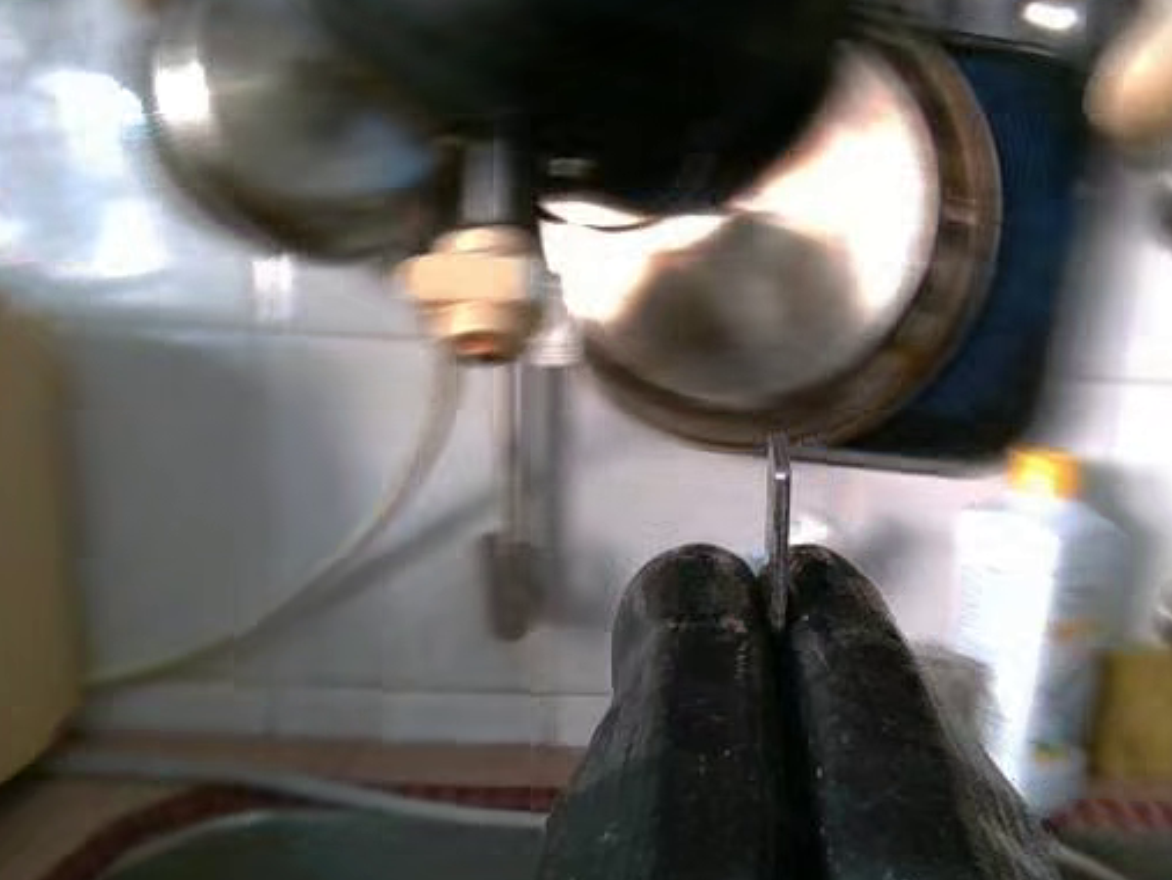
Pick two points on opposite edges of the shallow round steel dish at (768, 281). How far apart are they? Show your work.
Actual size ≈ 25.6 cm
Edges: (598, 372), (995, 162)
Apparent size = sqrt((995 - 598)^2 + (372 - 162)^2) = 449 px
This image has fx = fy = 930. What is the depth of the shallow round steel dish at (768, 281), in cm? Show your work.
Distance = focal length * actual size / apparent size = 930 * 25.6 / 449 = 53.0 cm
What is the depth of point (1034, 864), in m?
0.062
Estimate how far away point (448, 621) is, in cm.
61.4
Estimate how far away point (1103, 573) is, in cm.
56.1
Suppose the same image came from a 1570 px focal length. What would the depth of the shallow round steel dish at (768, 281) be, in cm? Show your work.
Distance = focal length * actual size / apparent size = 1570 * 25.6 / 449 = 89.5 cm
